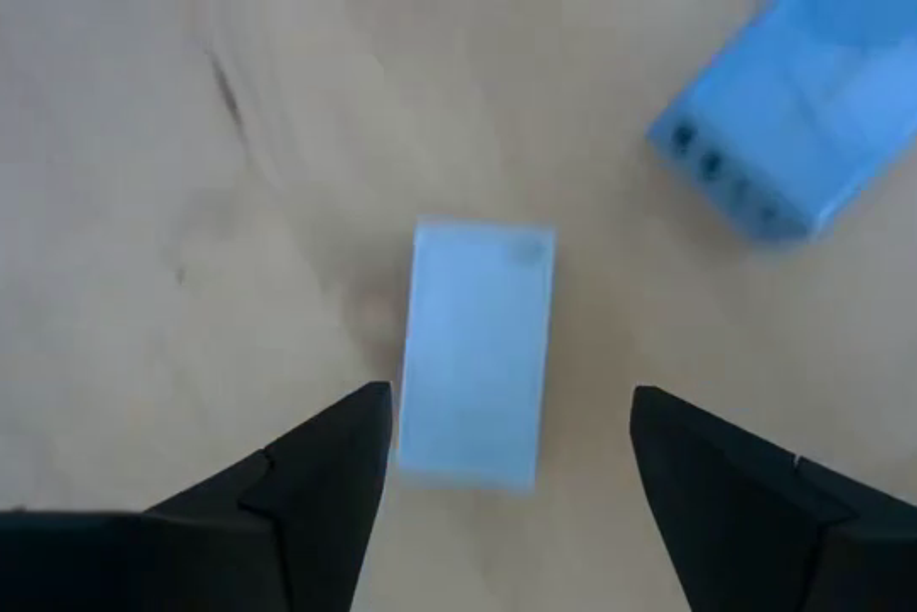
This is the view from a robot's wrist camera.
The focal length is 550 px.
Operator: Dragging a cursor across the photo from the left edge to the right edge, which would it pass first, the white block at <476, 354> or the blue block at <807, 104>?
Robot: the white block
Operator: Sweeping a sheet leftward across the whole view, which ends up covered last: the white block at <476, 354> or the blue block at <807, 104>?
Robot: the white block
